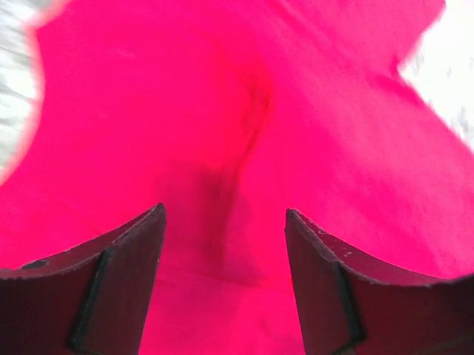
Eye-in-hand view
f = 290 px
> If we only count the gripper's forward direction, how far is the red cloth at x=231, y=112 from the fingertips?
9.5 centimeters from the fingertips.
